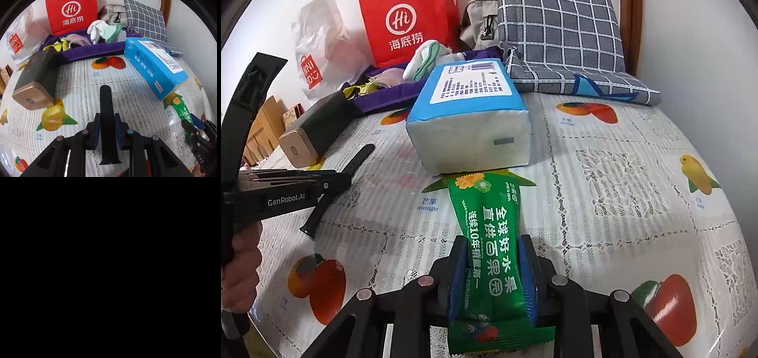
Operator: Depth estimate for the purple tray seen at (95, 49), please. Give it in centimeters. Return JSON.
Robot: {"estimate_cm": 18.2}
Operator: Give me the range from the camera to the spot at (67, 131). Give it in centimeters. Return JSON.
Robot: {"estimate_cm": 11.1}
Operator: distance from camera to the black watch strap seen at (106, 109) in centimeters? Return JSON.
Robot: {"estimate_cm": 13.1}
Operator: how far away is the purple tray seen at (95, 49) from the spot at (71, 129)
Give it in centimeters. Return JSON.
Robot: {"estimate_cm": 17.9}
